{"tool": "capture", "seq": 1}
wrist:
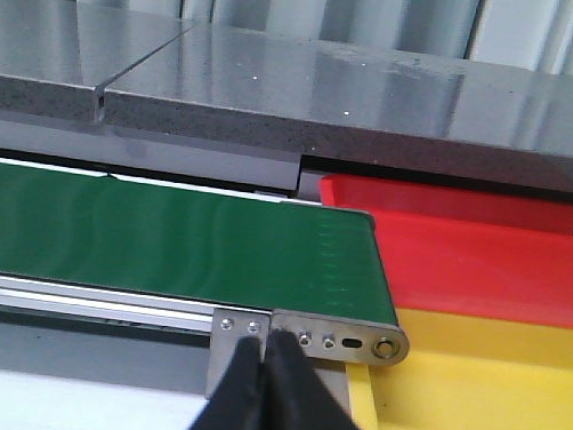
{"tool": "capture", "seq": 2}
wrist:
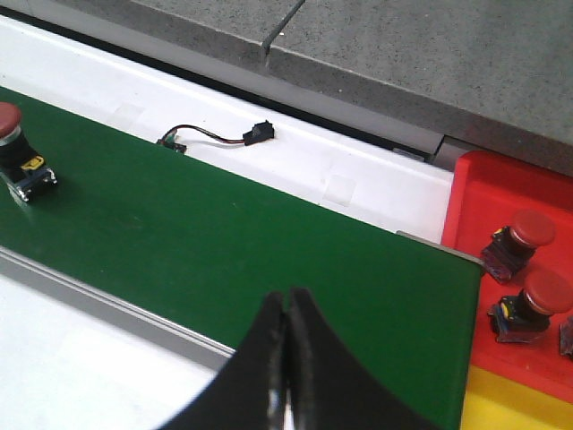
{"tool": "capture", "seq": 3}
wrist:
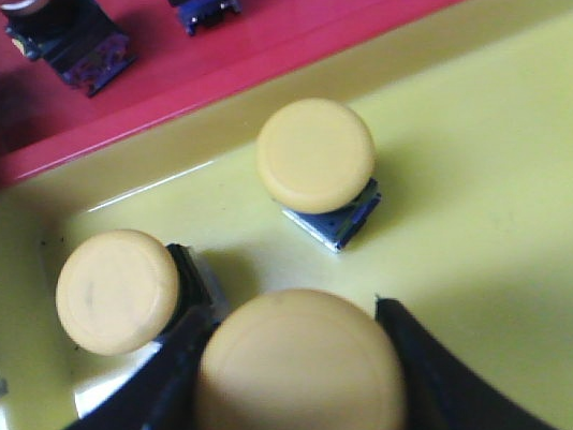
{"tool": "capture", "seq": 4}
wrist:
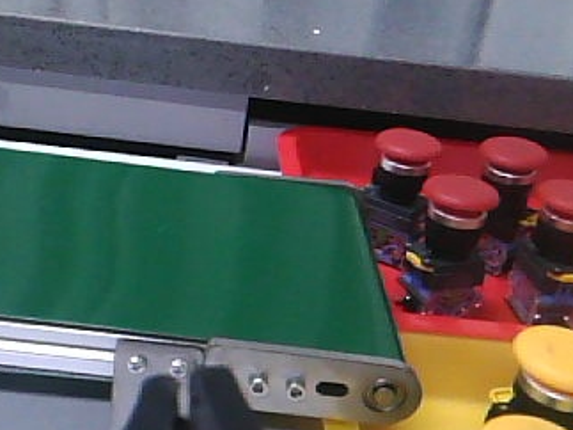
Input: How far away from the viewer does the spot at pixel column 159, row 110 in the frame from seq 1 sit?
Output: 59cm
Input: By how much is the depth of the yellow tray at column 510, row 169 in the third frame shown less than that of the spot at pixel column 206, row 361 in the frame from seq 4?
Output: 9cm
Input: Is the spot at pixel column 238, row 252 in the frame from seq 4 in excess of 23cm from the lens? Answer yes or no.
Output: yes
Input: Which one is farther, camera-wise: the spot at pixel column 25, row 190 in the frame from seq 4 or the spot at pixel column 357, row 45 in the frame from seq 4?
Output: the spot at pixel column 357, row 45 in the frame from seq 4
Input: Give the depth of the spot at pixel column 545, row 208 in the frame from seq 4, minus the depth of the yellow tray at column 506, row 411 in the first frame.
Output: 10cm
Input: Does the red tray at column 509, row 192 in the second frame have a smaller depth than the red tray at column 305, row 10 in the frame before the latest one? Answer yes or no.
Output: no
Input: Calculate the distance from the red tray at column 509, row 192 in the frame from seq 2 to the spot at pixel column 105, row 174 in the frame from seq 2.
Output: 44cm
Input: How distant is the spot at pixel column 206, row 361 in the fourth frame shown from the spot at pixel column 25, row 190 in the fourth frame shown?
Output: 14cm
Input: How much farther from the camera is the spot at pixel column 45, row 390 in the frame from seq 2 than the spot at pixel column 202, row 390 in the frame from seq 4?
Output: 24cm
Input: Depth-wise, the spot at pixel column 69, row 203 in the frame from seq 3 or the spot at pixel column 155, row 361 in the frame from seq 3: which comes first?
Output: the spot at pixel column 155, row 361 in the frame from seq 3
